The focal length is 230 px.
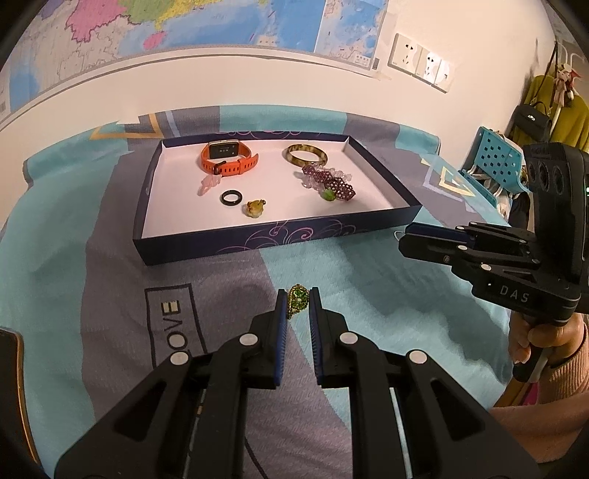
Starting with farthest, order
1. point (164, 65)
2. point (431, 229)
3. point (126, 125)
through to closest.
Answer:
point (126, 125) → point (164, 65) → point (431, 229)

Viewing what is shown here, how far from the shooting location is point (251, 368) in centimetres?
6.9

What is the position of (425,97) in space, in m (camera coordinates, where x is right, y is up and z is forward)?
(0.341, 0.372, 0.443)

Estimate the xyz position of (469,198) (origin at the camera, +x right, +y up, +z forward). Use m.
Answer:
(0.368, 0.084, 0.373)

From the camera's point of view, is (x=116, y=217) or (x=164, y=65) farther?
(x=164, y=65)

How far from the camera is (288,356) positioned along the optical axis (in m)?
0.137

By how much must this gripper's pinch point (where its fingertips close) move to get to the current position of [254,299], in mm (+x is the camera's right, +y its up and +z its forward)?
(-31, -11, 32)

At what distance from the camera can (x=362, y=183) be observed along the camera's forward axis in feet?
0.991

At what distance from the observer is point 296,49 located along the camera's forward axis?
0.295 meters

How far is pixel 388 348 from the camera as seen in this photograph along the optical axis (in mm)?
151

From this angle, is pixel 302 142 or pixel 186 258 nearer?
pixel 186 258

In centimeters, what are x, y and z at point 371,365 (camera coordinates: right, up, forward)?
(2.5, -4.2, 6.4)

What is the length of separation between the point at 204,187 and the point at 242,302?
141mm

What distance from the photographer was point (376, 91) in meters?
0.404

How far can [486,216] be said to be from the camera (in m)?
0.341

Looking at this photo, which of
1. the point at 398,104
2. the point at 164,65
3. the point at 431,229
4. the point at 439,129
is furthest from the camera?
the point at 439,129

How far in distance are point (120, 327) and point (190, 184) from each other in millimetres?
172

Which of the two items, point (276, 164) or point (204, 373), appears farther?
point (276, 164)

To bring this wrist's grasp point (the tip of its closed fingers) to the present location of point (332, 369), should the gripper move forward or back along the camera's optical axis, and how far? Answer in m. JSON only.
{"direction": "back", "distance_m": 0.063}

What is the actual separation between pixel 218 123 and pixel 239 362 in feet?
1.220

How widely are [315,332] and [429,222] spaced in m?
0.264

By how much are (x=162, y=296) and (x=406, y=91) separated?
0.611m

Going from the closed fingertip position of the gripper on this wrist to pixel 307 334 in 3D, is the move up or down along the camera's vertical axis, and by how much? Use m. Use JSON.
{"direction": "down", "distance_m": 0.034}

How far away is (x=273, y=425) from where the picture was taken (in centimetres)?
10.2

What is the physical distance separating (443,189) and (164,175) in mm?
459

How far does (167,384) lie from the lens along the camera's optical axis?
2.05 inches

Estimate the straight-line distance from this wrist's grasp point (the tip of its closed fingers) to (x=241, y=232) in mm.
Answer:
69
